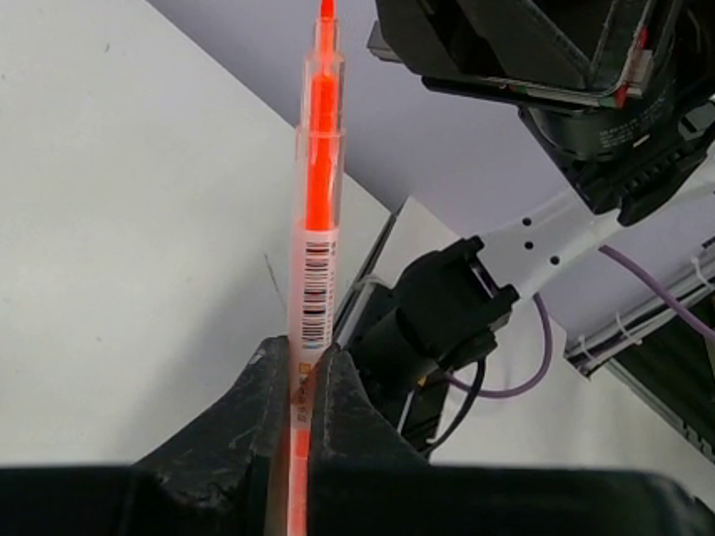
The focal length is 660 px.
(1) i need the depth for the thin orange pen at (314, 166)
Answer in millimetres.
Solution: 123 mm
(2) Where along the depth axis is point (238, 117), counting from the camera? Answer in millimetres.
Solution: 705 mm
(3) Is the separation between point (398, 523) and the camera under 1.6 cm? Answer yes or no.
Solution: no
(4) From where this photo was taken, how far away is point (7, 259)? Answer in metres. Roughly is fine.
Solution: 0.43 m
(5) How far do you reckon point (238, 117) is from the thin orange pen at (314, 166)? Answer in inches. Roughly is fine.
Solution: 24 in
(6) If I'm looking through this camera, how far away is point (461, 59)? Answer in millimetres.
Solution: 163 mm
